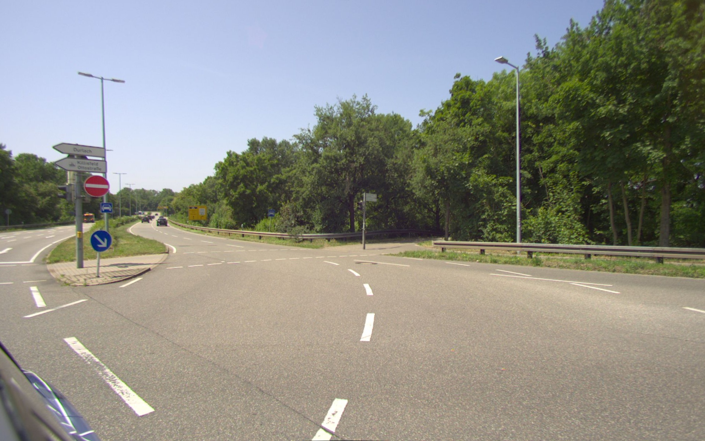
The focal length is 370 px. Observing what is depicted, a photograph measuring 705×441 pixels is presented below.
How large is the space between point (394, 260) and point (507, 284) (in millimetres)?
8485

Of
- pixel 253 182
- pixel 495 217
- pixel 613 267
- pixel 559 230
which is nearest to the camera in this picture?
pixel 613 267

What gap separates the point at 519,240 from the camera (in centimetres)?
1704

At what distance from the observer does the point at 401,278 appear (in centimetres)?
998

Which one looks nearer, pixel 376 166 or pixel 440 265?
pixel 440 265

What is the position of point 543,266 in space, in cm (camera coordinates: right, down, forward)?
(709, 166, 1319)

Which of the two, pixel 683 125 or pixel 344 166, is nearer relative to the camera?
pixel 683 125

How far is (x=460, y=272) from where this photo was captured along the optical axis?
37.7ft

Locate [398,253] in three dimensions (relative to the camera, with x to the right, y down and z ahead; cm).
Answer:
(284, 183, 2026)

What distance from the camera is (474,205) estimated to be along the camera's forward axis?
66.3ft

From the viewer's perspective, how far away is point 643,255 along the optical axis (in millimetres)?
11531

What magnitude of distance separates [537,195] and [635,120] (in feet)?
41.6

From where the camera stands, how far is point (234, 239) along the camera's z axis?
3583 cm

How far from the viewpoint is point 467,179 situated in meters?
22.9

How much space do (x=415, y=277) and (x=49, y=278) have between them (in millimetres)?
10961

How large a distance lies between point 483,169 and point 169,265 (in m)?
18.7

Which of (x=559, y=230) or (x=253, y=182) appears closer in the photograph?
(x=559, y=230)

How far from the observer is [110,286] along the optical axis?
366 inches

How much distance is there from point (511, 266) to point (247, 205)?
33.8 metres

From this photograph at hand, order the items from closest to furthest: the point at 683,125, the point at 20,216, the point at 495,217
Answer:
the point at 683,125, the point at 495,217, the point at 20,216

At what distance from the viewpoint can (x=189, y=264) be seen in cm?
1367

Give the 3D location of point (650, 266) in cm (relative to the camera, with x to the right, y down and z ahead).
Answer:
(944, 144, 1139)

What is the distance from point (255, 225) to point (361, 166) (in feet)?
68.8
